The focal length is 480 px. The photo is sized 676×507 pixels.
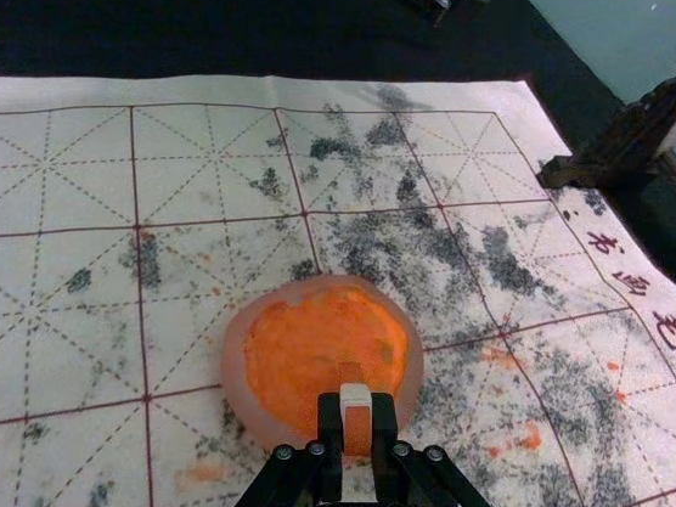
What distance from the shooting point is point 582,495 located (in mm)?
237

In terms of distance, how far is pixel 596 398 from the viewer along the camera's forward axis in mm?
268

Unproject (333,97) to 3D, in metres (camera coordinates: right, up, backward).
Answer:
(-0.003, 0.123, -0.378)

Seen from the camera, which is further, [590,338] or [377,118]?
[377,118]

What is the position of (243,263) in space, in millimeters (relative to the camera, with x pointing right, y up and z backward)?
(-54, -6, -273)

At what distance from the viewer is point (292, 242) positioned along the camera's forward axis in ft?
0.95

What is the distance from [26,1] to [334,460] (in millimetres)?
411

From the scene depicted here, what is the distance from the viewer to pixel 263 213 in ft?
0.97

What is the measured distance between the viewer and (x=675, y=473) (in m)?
0.26

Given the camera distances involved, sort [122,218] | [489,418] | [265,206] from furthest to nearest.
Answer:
1. [265,206]
2. [122,218]
3. [489,418]

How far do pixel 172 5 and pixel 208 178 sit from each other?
0.20 meters

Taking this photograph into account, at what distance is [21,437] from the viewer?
7.83 inches

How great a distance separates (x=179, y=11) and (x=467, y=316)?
337 mm

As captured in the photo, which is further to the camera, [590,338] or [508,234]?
[508,234]

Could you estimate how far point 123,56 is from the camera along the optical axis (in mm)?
349

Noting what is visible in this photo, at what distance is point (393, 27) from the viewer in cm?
46.2

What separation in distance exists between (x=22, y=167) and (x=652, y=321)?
40.0cm

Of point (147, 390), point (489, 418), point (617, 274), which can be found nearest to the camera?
point (147, 390)

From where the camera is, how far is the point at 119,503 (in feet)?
0.63

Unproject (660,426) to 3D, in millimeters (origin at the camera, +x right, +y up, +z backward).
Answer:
(181, -97, -268)

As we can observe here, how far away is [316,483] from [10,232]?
221 millimetres

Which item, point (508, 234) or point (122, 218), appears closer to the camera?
point (122, 218)

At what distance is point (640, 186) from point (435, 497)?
381 mm
